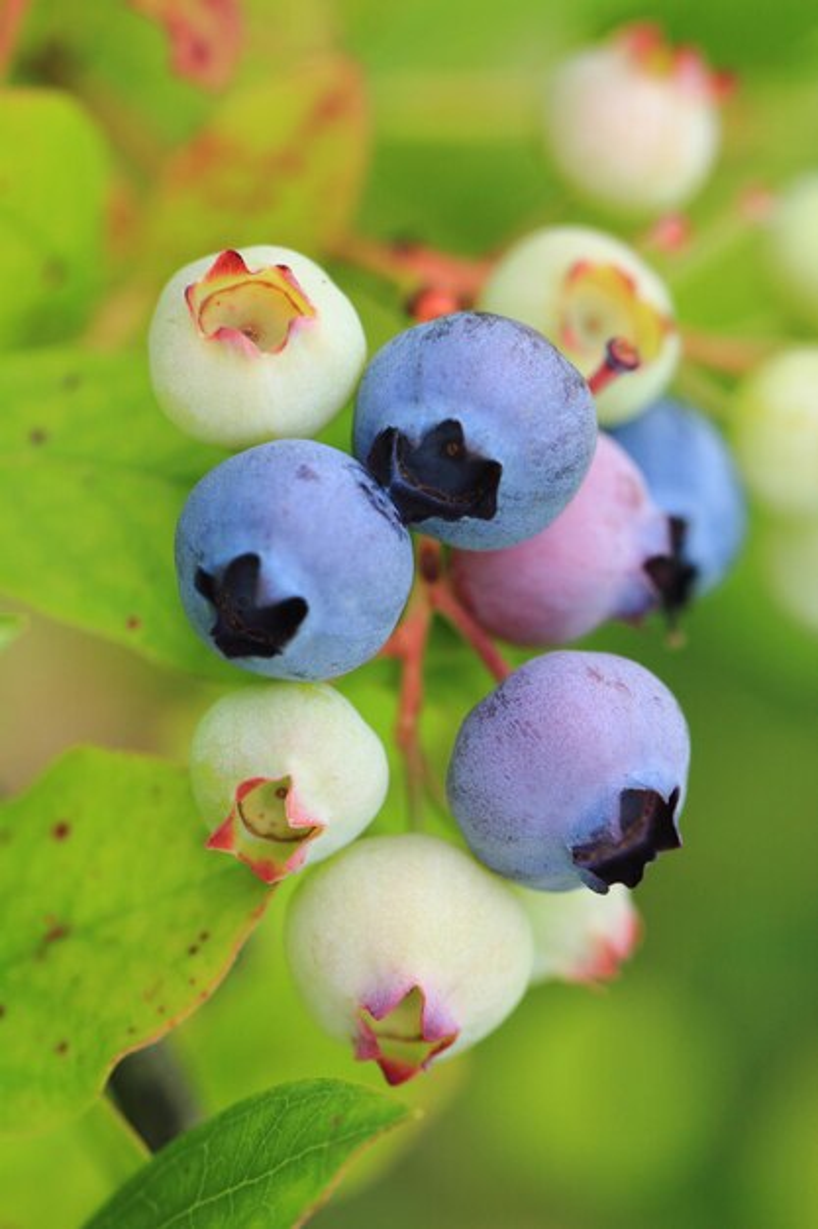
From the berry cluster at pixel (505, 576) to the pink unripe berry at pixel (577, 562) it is 0.5 centimeters.
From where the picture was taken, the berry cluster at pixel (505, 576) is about 15.2 centimeters away.
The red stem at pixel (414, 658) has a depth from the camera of 15.5 centimeters.
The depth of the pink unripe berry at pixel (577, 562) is 15.1 centimeters.
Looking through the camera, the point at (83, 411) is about 16.4 centimeters away.
